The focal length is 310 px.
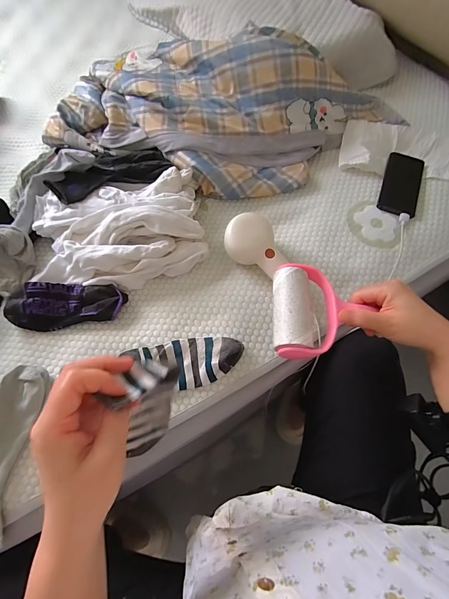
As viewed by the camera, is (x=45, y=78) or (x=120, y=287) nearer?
(x=120, y=287)

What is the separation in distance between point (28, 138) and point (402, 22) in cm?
92.2

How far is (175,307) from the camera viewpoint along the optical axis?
1.631ft

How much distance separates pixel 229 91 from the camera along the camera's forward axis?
594 mm

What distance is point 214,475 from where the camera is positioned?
129.1 cm

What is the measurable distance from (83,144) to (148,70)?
20.0 centimetres

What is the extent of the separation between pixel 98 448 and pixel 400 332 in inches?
12.98

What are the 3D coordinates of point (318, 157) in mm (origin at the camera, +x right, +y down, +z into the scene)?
(197, -299, 642)

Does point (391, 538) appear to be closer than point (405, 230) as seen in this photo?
Yes

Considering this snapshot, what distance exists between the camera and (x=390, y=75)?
2.370 feet

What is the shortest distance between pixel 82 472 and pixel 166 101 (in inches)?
24.27

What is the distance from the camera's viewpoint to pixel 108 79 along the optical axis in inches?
24.60

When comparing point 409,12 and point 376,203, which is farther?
point 409,12

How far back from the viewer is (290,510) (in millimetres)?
402

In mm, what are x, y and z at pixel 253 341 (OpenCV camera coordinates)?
(45, 65, 478)

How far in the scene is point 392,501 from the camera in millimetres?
397

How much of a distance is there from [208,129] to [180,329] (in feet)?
1.27

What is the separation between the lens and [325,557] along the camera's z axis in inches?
8.96

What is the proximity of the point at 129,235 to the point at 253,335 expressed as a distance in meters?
0.26

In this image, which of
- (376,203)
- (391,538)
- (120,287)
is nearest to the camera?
(391,538)

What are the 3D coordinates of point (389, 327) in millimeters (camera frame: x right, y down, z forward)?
(192, 33, 357)

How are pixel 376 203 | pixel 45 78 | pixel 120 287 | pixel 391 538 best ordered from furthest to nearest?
pixel 45 78 → pixel 376 203 → pixel 120 287 → pixel 391 538

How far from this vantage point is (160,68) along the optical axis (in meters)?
0.63
